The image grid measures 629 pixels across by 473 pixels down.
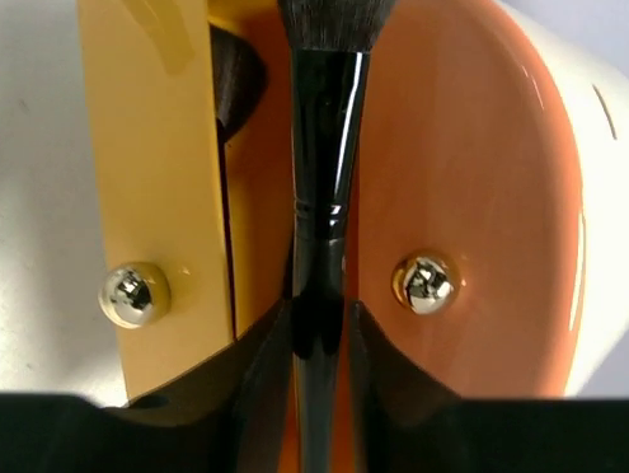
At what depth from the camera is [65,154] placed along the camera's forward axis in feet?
0.915

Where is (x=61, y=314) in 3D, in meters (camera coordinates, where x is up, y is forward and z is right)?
(-0.044, 0.285, -0.143)

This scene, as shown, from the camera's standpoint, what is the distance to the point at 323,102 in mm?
108

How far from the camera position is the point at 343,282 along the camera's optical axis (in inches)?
5.25

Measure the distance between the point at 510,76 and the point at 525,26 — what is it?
0.89 inches

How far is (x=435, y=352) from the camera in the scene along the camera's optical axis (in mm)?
172

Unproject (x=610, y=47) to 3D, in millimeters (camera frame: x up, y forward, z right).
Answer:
(227, 584, 356)

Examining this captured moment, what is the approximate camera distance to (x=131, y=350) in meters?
0.195

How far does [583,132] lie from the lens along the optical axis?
14.7 cm

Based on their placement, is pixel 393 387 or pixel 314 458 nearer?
pixel 393 387

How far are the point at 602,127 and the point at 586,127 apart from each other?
0.91 inches

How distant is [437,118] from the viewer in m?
0.162

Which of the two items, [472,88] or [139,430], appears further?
[472,88]

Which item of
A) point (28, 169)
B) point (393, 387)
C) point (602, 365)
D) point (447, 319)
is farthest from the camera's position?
point (602, 365)

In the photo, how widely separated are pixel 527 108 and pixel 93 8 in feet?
0.466

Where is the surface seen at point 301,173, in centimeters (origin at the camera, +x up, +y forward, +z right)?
(1.5, 11.7, -0.3)

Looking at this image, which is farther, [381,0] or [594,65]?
[594,65]

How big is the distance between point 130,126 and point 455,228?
0.111m

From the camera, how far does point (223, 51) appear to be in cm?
20.7

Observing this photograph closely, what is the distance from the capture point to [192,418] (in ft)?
0.210

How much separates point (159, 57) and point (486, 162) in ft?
0.339

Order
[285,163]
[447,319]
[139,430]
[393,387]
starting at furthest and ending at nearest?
[285,163] → [447,319] → [393,387] → [139,430]

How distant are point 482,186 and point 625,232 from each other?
0.243ft
